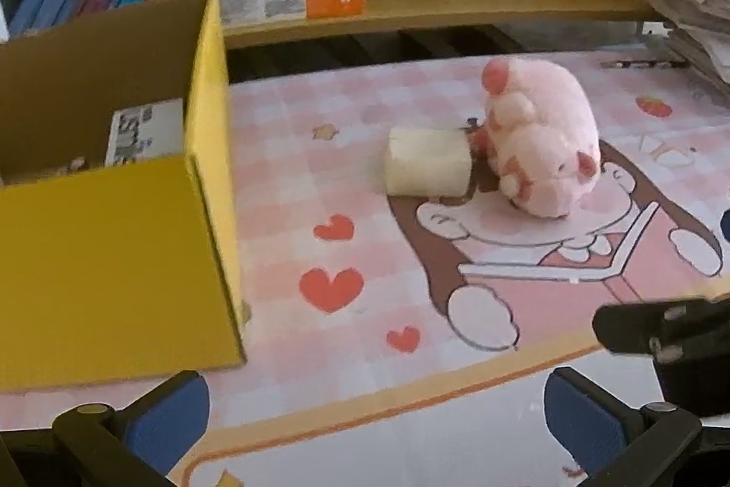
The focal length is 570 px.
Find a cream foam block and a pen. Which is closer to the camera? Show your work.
Cream foam block: pixel (426, 163), depth ~ 35.2 cm
Pen: pixel (642, 64), depth ~ 54.5 cm
Compare the depths: 35.2 < 54.5
Closer: cream foam block
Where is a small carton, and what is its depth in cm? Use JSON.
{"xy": [146, 128], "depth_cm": 34.6}
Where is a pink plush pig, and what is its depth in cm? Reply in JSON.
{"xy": [541, 137], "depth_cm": 32.1}
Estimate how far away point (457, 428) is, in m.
0.241
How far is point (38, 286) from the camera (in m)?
0.200
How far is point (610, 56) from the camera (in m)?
0.559
